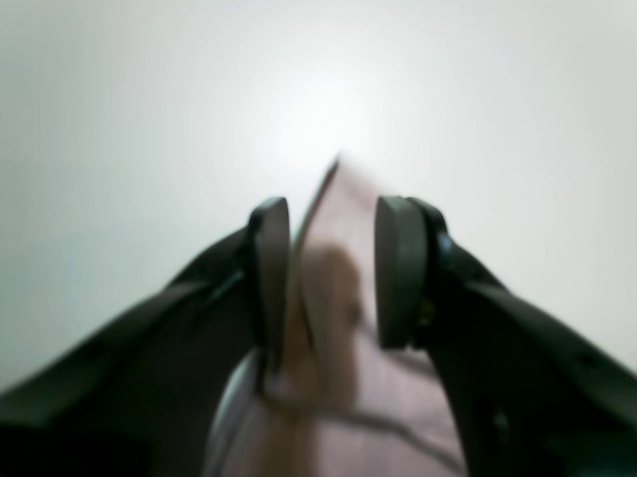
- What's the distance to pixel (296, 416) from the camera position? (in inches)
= 6.0
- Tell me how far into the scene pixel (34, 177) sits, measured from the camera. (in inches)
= 5.4
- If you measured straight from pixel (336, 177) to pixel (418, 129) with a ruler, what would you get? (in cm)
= 5.2
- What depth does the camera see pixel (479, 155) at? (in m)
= 0.190
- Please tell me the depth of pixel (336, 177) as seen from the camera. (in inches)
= 6.6
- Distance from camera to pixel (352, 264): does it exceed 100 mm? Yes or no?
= Yes
